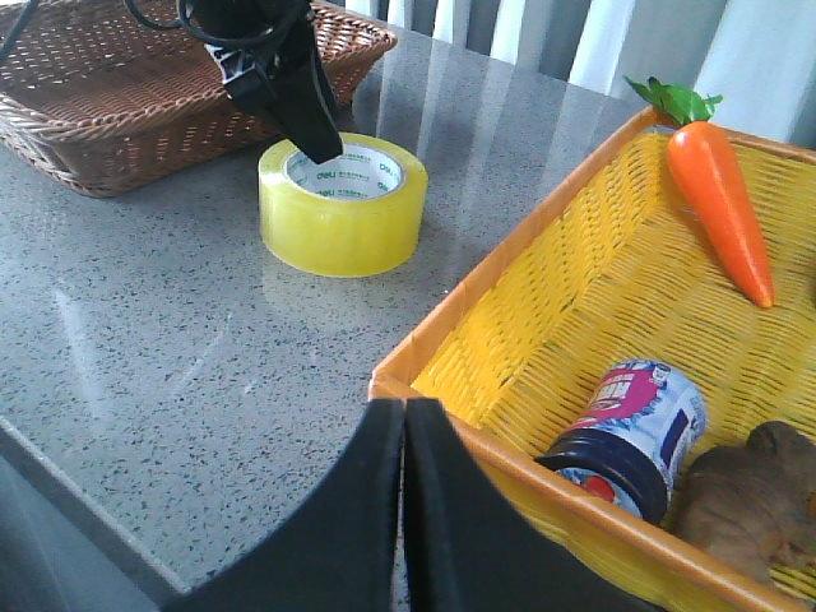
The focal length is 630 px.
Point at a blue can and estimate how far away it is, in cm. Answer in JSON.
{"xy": [625, 451], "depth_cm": 24.0}
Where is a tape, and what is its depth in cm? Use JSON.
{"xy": [338, 217], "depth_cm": 38.3}
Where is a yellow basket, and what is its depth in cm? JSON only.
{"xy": [607, 277], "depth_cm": 41.8}
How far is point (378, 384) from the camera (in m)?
0.227
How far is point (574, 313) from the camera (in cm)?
38.6
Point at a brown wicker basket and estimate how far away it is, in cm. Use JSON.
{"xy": [115, 102], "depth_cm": 55.0}
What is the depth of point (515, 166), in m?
0.553
